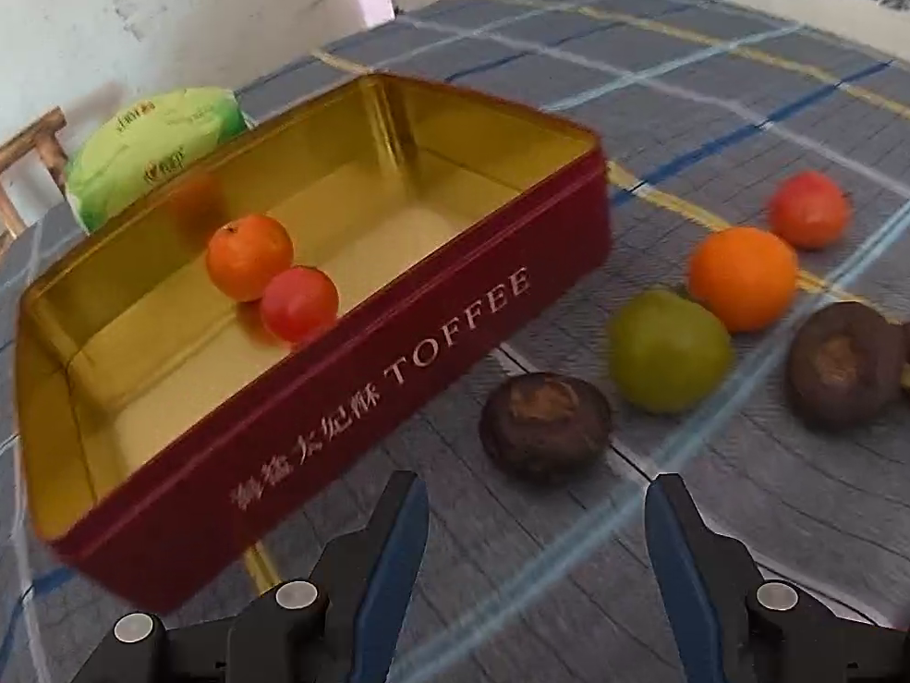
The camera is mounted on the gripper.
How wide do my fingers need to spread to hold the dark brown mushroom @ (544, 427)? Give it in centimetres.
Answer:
approximately 4cm
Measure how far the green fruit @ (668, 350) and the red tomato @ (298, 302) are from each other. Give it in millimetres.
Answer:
approximately 129mm
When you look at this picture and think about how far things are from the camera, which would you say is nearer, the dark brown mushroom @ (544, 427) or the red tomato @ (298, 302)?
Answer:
the dark brown mushroom
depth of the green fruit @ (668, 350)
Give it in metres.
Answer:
approximately 0.16m
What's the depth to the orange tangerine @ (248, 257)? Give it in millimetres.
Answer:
approximately 216mm
